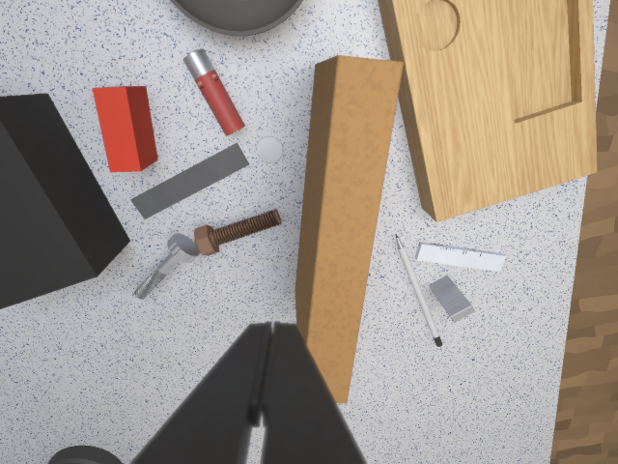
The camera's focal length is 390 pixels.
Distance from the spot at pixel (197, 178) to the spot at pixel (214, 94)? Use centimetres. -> Approximately 7.6cm
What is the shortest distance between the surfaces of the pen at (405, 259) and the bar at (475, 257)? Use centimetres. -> Approximately 0.6cm
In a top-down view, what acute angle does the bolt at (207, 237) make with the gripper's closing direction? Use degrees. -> Approximately 18 deg
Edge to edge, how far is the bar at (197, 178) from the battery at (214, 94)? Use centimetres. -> Approximately 0.9cm
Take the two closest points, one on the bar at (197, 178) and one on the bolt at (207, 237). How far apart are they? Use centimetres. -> Approximately 2.8cm
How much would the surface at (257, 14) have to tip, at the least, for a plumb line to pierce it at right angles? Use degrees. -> Approximately 37 deg
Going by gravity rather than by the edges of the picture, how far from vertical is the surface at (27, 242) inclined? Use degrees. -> Approximately 90 deg
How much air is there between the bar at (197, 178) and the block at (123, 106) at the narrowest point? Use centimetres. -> Approximately 1.8cm
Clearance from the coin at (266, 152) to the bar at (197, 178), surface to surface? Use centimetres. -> Approximately 1.1cm
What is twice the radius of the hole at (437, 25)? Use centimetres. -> Approximately 3.3cm
